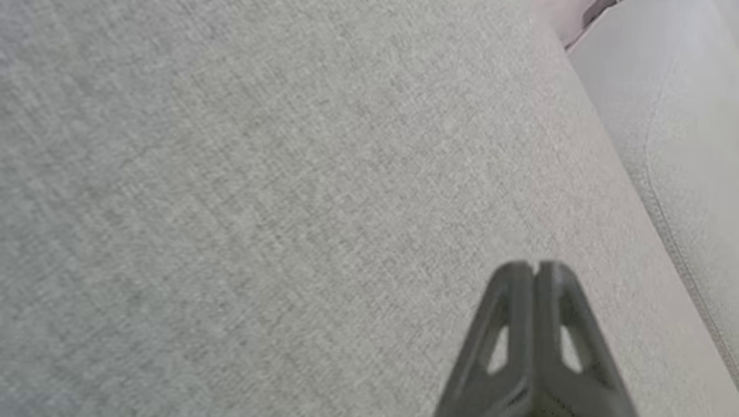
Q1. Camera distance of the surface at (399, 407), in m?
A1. Close to 0.178 meters.

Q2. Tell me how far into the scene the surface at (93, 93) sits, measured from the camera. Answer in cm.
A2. It's 15.1 centimeters away.

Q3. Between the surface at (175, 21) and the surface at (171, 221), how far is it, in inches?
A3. roughly 1.9 inches

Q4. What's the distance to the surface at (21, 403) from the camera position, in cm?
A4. The camera is 12.5 centimeters from the surface at (21, 403).

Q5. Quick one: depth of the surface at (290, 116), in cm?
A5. 18.6 centimeters from the camera.

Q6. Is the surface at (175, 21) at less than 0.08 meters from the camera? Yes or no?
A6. No

